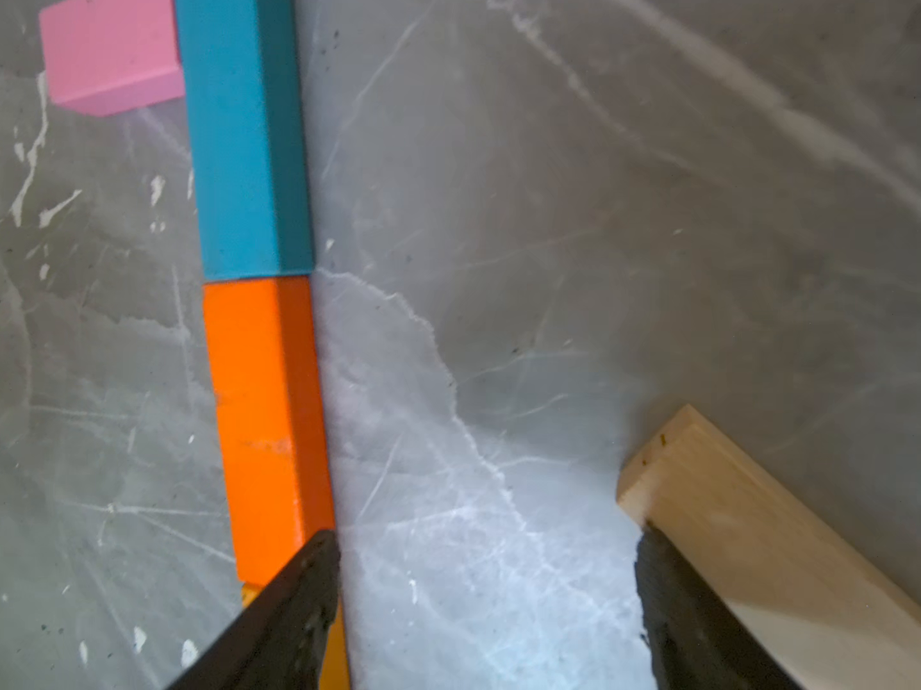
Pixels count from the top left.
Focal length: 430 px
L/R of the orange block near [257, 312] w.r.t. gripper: left
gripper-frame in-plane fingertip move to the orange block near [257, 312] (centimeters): 6.5 to the left, 3.1 up
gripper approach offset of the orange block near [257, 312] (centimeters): 4.9
